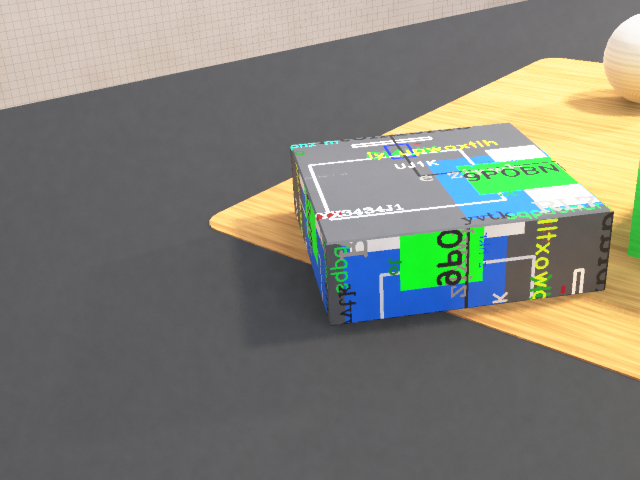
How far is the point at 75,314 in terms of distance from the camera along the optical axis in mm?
384

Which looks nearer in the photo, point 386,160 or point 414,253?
point 414,253

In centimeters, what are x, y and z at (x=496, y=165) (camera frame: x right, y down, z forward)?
(8.8, -3.7, 41.1)

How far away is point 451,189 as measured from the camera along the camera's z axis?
1.269ft

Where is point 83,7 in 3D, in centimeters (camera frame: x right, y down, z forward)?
(-77.6, -76.3, 269.4)

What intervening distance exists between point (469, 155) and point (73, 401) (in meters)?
0.229

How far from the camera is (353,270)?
35.1 cm

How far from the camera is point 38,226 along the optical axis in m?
0.477

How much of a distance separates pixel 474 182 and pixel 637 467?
0.161 metres

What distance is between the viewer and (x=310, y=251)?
16.16 inches

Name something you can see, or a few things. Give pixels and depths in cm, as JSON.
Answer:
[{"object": "box", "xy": [444, 222], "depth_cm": 35.5}]

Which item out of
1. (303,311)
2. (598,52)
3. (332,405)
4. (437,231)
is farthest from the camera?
(598,52)

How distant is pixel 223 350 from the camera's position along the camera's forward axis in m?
0.351

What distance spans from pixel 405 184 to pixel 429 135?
71 millimetres

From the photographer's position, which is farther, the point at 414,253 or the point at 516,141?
the point at 516,141

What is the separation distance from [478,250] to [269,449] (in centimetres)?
12.8

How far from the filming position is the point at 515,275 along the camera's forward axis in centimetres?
36.4

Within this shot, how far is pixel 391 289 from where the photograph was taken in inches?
14.08
